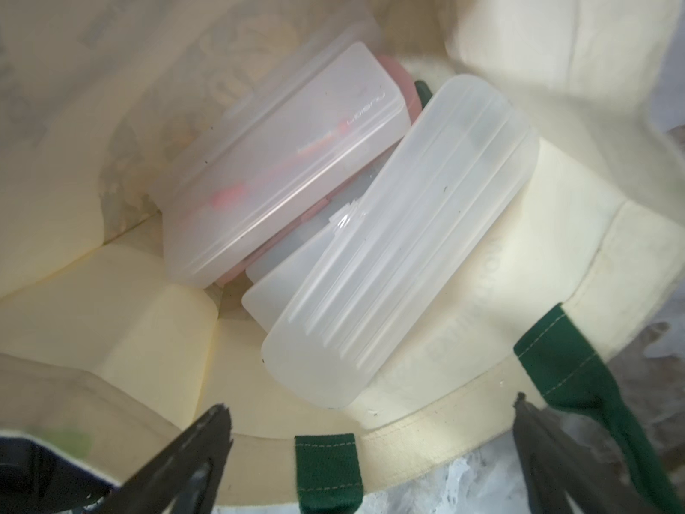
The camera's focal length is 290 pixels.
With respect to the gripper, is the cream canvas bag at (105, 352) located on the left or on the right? Left.
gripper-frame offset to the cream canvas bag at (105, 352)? 139 mm to the left, then 21 mm down, then 49 mm forward.
